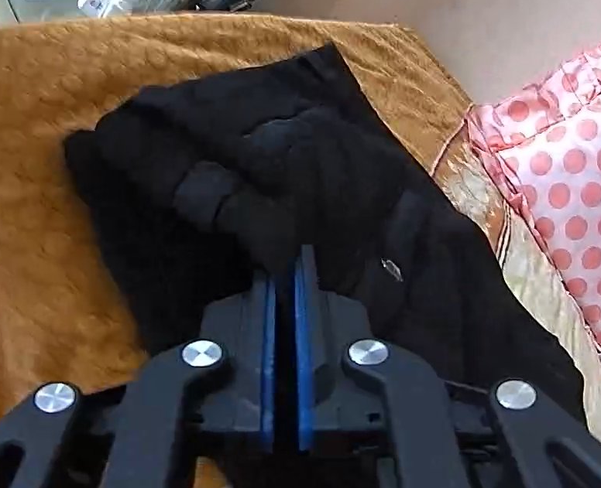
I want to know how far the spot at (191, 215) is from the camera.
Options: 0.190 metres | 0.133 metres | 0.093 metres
0.133 metres
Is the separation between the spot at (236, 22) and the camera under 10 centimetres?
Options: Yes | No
No
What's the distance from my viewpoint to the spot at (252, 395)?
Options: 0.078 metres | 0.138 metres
0.078 metres
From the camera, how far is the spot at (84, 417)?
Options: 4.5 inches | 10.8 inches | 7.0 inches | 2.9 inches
2.9 inches
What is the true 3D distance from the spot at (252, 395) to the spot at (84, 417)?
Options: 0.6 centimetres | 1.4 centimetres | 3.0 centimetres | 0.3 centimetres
3.0 centimetres
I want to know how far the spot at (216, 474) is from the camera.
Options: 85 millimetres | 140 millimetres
140 millimetres
